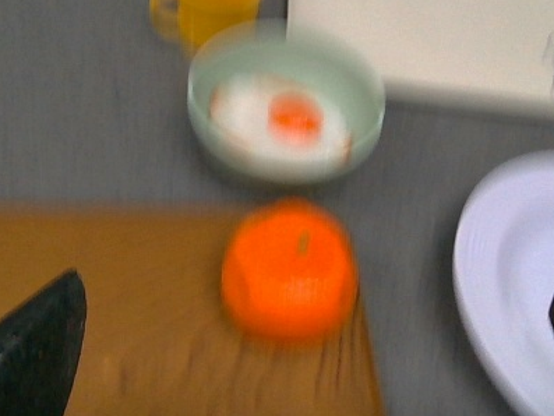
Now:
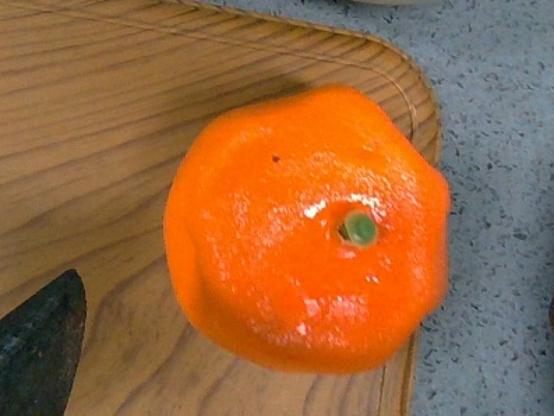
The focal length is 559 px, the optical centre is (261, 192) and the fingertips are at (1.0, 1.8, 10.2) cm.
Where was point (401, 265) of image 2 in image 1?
[327, 258]
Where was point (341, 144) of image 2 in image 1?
[290, 216]
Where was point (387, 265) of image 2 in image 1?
[320, 259]
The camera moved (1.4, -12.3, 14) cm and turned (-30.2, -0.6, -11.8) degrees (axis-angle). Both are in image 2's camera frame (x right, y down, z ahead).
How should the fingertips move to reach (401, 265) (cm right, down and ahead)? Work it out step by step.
Same point in image 1: (327, 258)
Lens distortion: small
Corrected for the turn = (327, 258) rotated by (30.2, 0.6, 11.8) degrees = (355, -34)
Shift in y = -34 - 265 = -299 px
Pixels from centre = -34 - 192 = -226 px
Depth = (focal length · move down - pixels from centre · move ahead) / shift = (559 · (-12.3) - (-226) · 14) / (-299) = (-6875.7 - (-3164)) / (-299) = -3711.7 / (-299) = 12.4 cm
Right of the camera = (x - centre x) · depth / focal length = (401 - 261) · 12.4 / 559 = 3.1 cm
Down from the camera = (y - centre y) · depth / focal length = (265 - 192) · 12.4 / 559 = 1.6 cm
From the fingertips = (right, down, depth) - fingertips = (3.1, 1.6, 12.4) - (1.0, 1.8, 10.2) = (2.1, -0.2, 2.2) cm
Between the fingers? no
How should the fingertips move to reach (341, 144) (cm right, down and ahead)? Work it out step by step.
Same point in image 1: (290, 216)
Lens distortion: small
Corrected for the turn = (290, 216) rotated by (30.2, 0.6, 11.8) degrees = (327, -92)
Shift in y = -92 - 144 = -236 px
Pixels from centre = -92 - 192 = -284 px
Depth = (focal length · move down - pixels from centre · move ahead) / shift = (559 · (-12.3) - (-284) · 14) / (-236) = (-6875.7 - (-3976)) / (-236) = -2899.7 / (-236) = 12.3 cm
Right of the camera = (x - centre x) · depth / focal length = (341 - 261) · 12.3 / 559 = 1.8 cm
Down from the camera = (y - centre y) · depth / focal length = (144 - 192) · 12.3 / 559 = -1.1 cm
From the fingertips = (right, down, depth) - fingertips = (1.8, -1.1, 12.3) - (1.0, 1.8, 10.2) = (0.8, -2.9, 2.1) cm
Between the fingers? no
